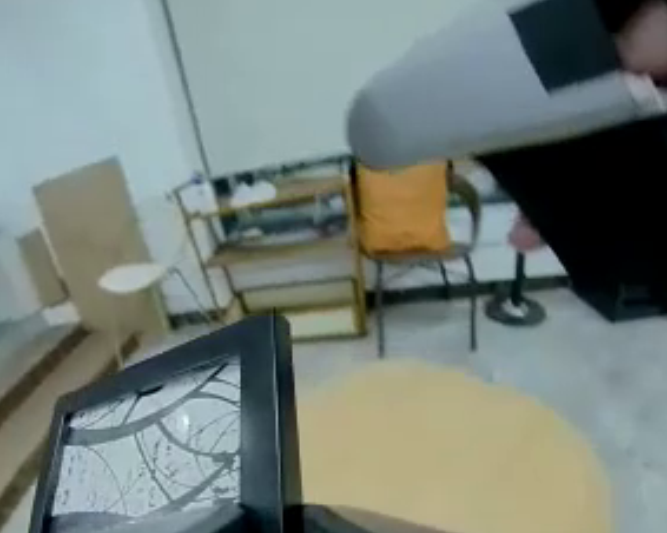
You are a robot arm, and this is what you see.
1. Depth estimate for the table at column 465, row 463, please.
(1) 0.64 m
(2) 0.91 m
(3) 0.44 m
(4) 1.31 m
(3)
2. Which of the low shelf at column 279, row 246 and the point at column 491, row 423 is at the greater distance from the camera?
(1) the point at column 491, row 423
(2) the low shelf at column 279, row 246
(2)
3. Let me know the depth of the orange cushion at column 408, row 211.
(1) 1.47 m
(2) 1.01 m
(1)
